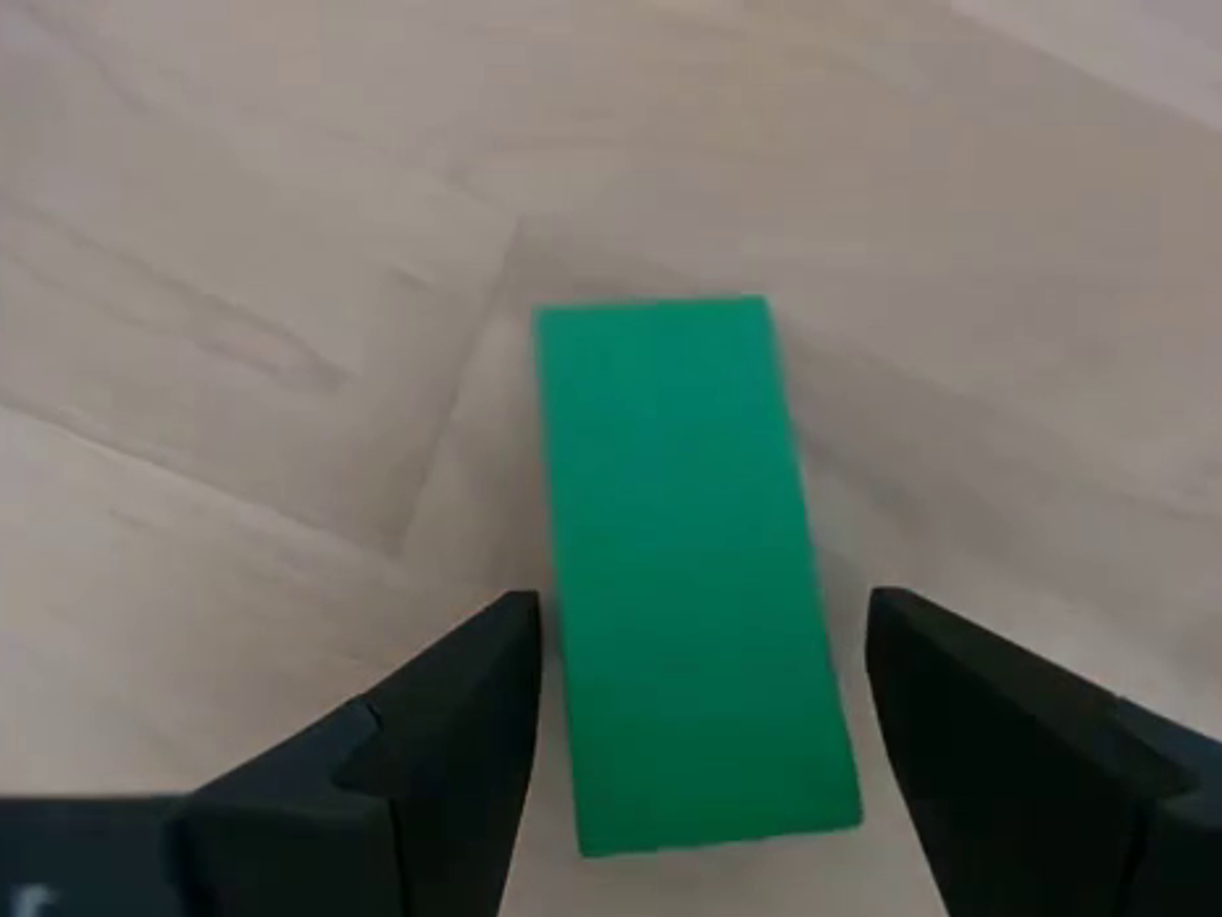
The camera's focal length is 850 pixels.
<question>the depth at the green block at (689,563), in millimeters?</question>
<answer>92 millimeters</answer>
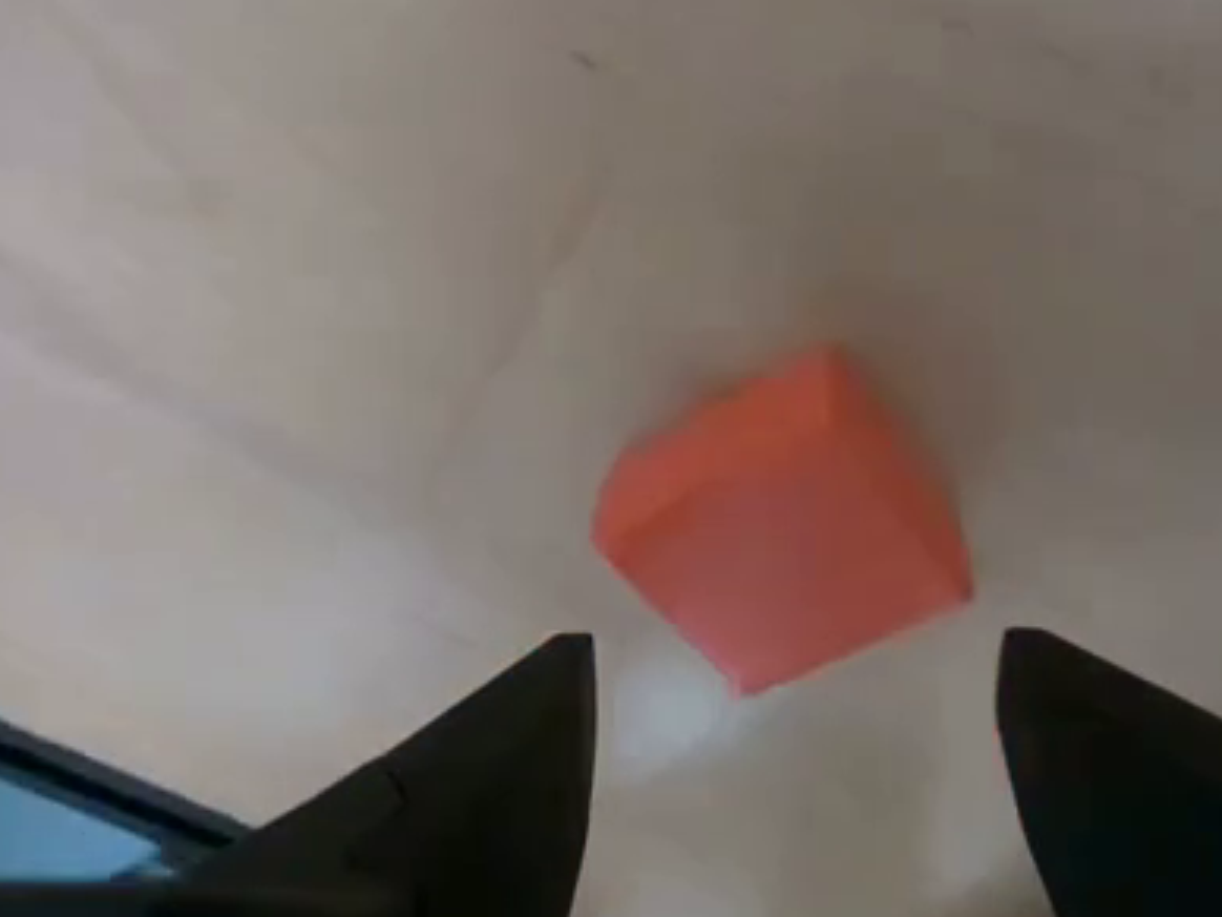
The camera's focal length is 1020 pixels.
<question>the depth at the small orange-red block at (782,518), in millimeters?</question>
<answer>105 millimeters</answer>
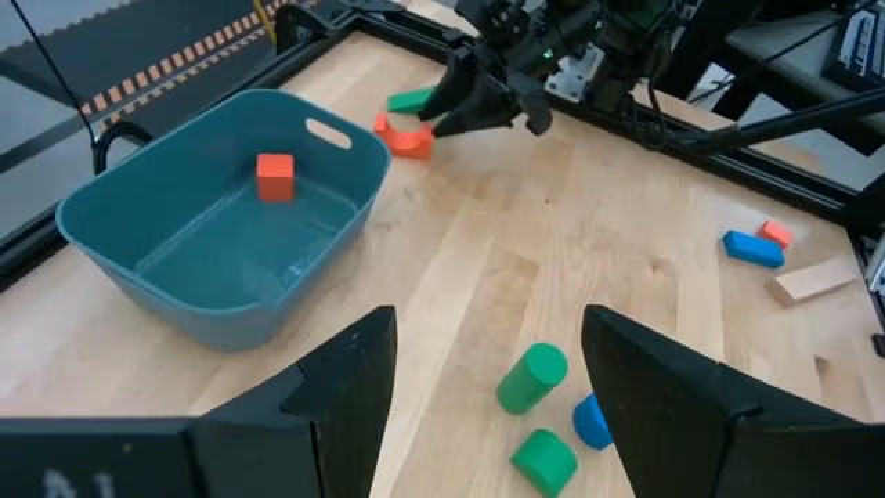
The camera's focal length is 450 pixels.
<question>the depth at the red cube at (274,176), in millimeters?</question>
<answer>385 millimeters</answer>
